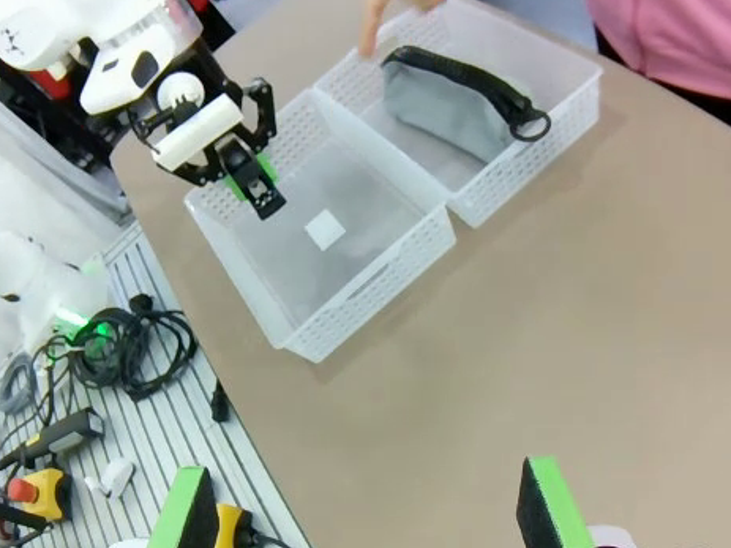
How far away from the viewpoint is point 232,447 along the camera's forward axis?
29.30 inches

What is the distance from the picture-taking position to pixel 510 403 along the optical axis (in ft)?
1.574

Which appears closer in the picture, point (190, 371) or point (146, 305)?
point (190, 371)

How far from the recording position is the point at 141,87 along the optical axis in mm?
426

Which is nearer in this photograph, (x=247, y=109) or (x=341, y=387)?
(x=341, y=387)

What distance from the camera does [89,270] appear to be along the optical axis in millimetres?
1062

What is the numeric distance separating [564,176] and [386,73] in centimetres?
25.0

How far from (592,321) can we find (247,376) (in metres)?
0.365

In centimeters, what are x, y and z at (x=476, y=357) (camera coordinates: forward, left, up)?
(51.5, -10.1, -7.6)

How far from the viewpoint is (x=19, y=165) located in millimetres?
1785

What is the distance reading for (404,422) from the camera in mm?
512

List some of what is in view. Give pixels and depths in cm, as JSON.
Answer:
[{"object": "grey pouch", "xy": [457, 95], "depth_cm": 59.0}]

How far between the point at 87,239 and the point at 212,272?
1.686 m

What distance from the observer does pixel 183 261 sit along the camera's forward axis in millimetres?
760

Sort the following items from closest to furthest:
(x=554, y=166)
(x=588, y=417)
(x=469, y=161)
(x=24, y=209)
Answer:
(x=588, y=417)
(x=554, y=166)
(x=469, y=161)
(x=24, y=209)

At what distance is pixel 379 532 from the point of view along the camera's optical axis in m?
0.470

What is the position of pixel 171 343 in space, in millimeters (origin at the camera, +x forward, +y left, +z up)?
(893, 316, -110)

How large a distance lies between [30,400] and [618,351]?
40.55 inches
